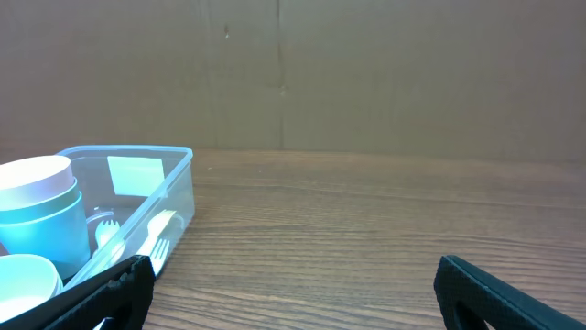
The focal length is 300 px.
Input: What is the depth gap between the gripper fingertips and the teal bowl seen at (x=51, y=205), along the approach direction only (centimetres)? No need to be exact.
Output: 17 centimetres
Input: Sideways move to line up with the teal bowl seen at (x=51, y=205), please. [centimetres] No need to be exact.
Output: 23 centimetres left
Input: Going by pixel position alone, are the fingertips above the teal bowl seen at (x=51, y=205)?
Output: no
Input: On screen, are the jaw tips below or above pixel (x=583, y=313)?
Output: above
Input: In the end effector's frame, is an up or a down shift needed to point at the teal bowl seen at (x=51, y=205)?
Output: down
